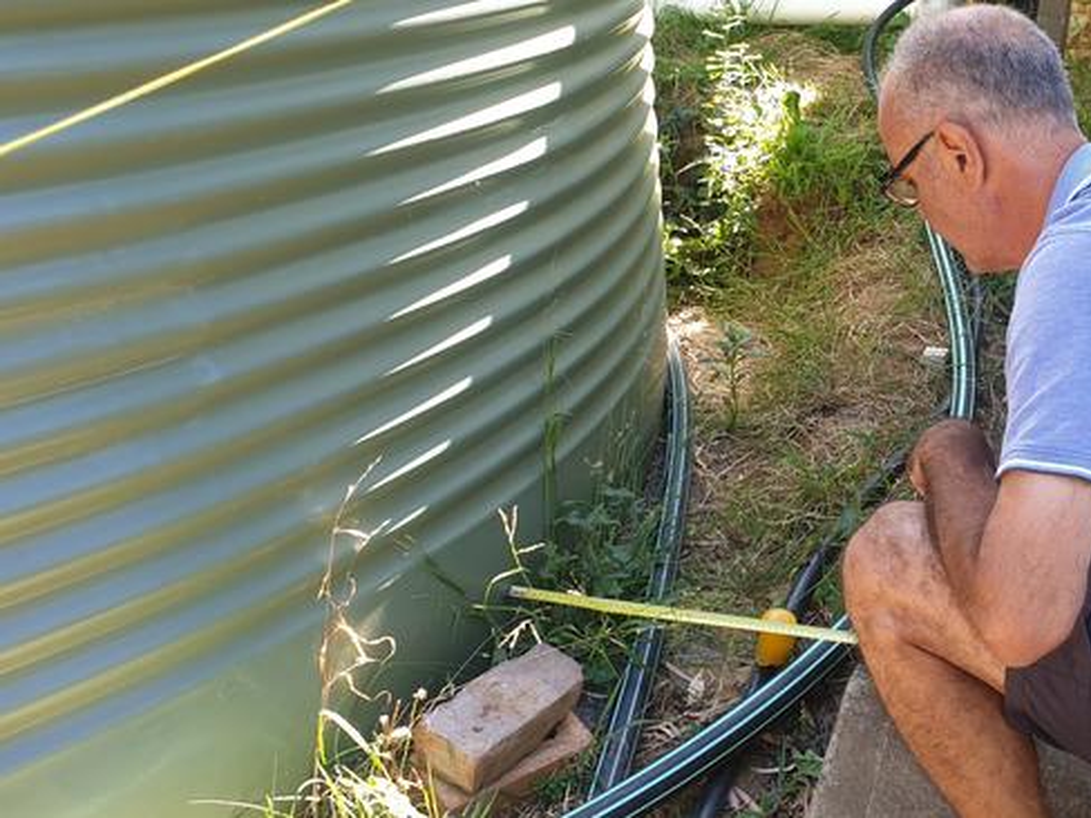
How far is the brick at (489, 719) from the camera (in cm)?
235.4
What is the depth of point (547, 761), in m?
2.406
